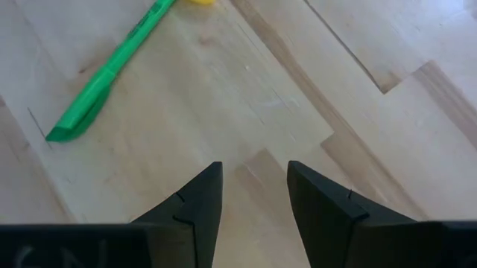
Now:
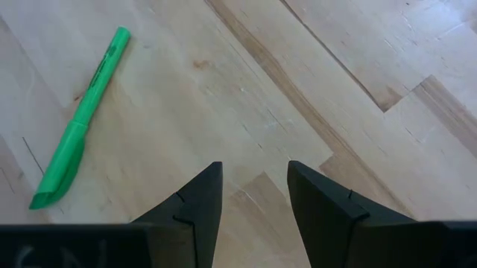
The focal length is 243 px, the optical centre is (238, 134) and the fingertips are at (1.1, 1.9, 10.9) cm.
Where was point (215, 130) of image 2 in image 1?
[219, 106]
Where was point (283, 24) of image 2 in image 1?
[289, 5]
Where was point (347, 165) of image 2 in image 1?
[347, 144]
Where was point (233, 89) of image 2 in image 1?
[238, 67]
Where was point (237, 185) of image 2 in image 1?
[239, 159]
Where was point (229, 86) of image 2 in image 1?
[234, 64]
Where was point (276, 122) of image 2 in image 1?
[279, 100]
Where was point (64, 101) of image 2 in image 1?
[70, 75]
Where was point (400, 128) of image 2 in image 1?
[399, 110]
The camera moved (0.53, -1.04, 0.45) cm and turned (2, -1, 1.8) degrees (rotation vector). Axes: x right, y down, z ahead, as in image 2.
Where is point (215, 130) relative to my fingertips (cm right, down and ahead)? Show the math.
In image 1: (219, 106)
Lens distortion: small
With the camera's turn undone = (219, 106) rotated by (-2, 1, -1.8) degrees = (223, 115)
Disparity in y = 115 − 130 = -15 px
Pixels from centre = 115 − 134 = -19 px
Depth = (focal length × move down − pixels from centre × move ahead) / disparity = (243 × (-1.04) − (-19) × 0.45) / (-15) = (-252.72 − (-8.55)) / (-15) = -244.17 / (-15) = 16.3 cm
Right of the camera = (x − centre x) × depth / focal length = (215 − 238) × 16.3 / 243 = -1.5 cm
Down from the camera = (y − centre y) × depth / focal length = (130 − 134) × 16.3 / 243 = -0.3 cm
From the fingertips = (right, down, depth) − fingertips = (-1.5, -0.3, 16.3) − (1.1, 1.9, 10.9) = (-2.6, -2.2, 5.4) cm
Between the fingers? no
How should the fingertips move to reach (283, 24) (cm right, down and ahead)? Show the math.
In image 1: (289, 5)
Lens distortion: small, but the parallax is too slight for a reliable depth
Depth ≈ 17.7 cm
Right of the camera = (x − centre x) × depth / focal length = (283 − 238) × 17.7 / 243 = 3.3 cm
Down from the camera = (y − centre y) × depth / focal length = (24 − 134) × 17.7 / 243 = -8.0 cm
From the fingertips = (right, down, depth) − fingertips = (3.3, -8.0, 17.7) − (1.1, 1.9, 10.9) = (2.2, -9.9, 6.8) cm
Between the fingers? no
